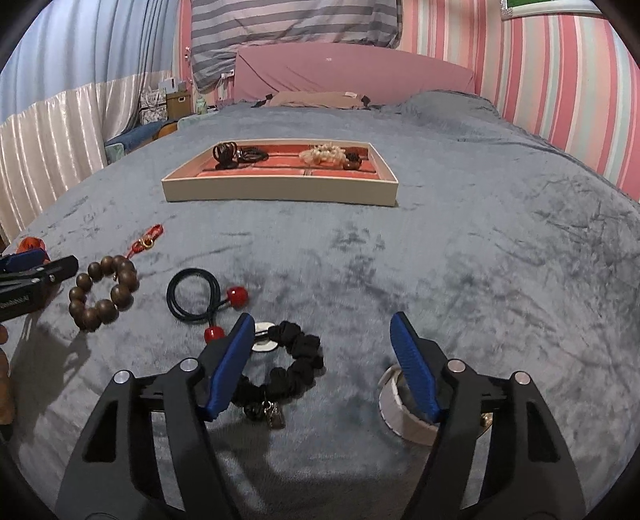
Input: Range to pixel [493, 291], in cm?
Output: 19.9cm
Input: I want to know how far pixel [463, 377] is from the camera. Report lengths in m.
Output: 0.064m
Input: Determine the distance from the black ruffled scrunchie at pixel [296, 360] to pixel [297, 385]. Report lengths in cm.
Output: 1.5cm
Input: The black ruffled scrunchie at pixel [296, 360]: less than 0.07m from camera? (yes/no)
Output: No
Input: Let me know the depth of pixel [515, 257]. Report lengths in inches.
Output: 9.4in
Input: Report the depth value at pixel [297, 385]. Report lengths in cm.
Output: 12.6cm
